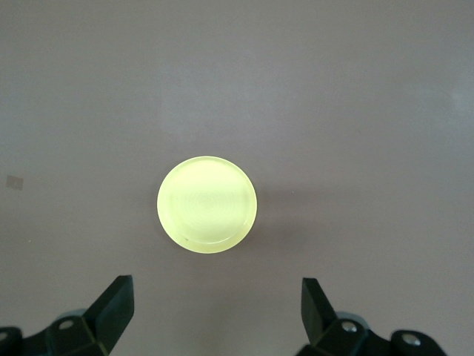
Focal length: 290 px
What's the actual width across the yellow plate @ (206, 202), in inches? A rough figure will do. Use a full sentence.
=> Edge to edge, the yellow plate @ (206, 202) spans 7 inches.
